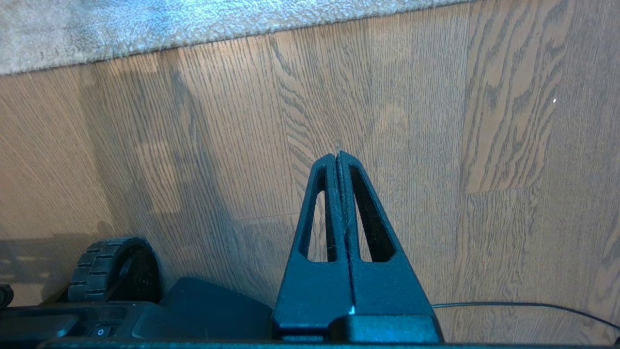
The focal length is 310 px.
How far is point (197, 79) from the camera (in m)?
0.42
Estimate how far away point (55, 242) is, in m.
0.54
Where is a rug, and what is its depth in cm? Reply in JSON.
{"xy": [56, 32], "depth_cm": 39.1}
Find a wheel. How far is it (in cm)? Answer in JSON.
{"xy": [115, 275], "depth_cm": 43.9}
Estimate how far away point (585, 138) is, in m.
0.44
